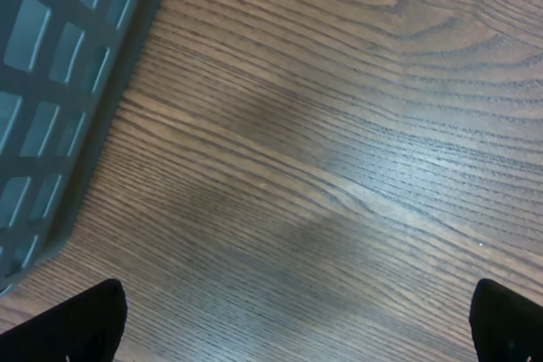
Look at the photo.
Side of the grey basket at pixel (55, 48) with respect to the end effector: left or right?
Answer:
left
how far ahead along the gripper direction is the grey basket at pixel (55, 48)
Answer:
approx. 77 mm
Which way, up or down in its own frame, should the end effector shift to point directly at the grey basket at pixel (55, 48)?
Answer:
up
